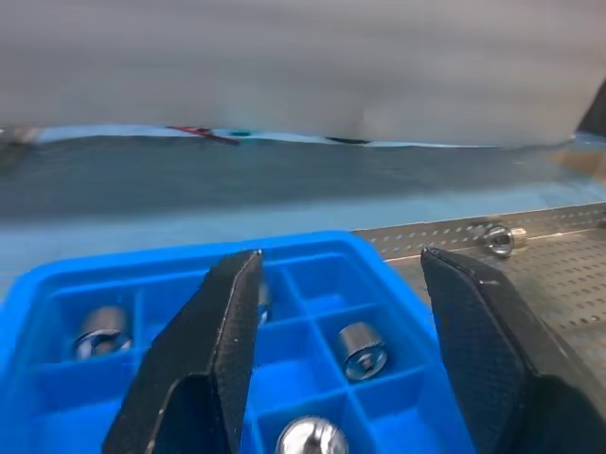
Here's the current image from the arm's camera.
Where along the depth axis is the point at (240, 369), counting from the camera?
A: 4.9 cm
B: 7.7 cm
B
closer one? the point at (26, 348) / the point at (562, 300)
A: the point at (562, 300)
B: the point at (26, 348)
B
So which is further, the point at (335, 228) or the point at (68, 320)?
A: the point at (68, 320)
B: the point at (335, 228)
B
